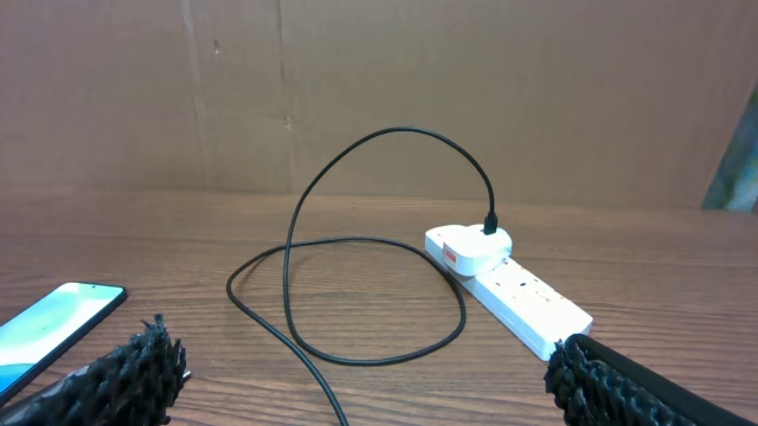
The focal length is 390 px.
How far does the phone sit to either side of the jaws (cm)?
Looks like 30 cm left.

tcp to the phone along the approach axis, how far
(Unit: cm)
Around 19 cm to go.

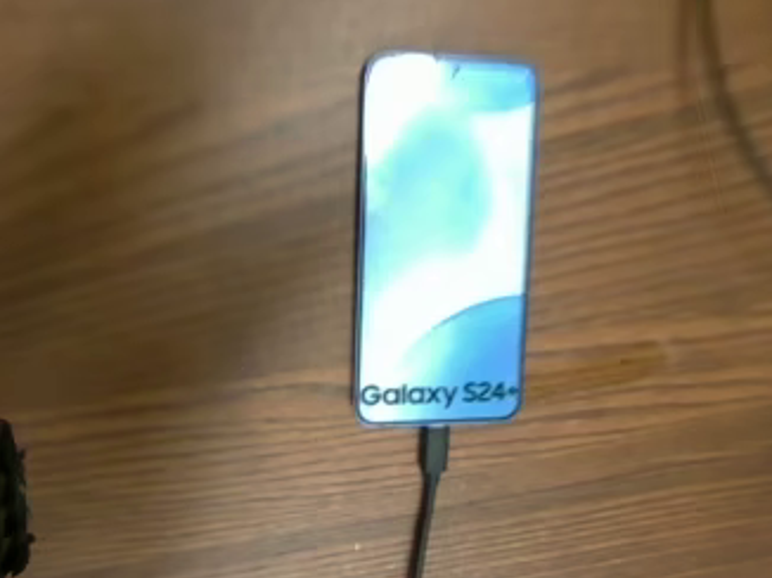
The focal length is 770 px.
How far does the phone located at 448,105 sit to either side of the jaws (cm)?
Looks like 2 cm right.

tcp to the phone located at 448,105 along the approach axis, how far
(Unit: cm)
Around 24 cm to go.

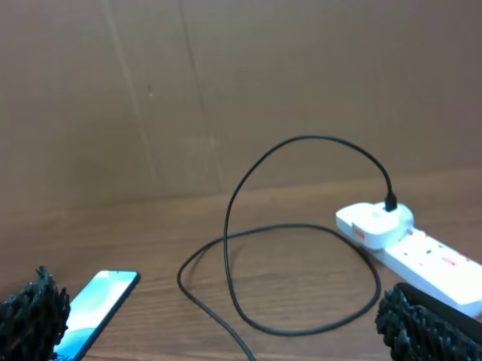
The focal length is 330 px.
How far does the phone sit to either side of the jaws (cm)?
Looks like 18 cm left.

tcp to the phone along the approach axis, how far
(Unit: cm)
Around 26 cm to go.

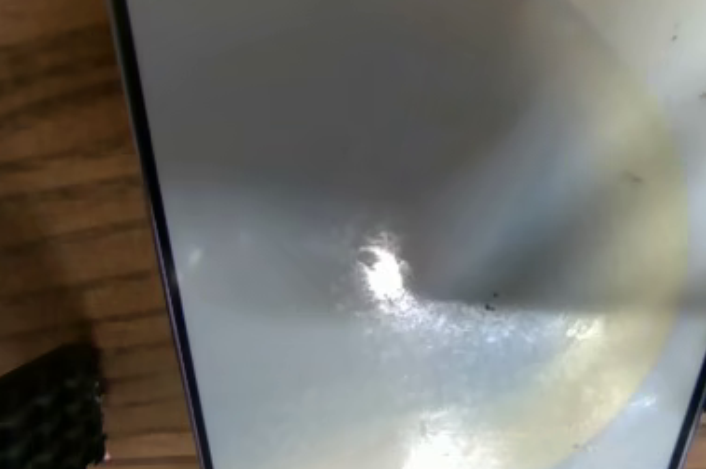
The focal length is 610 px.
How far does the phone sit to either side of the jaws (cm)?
Looks like 1 cm right.

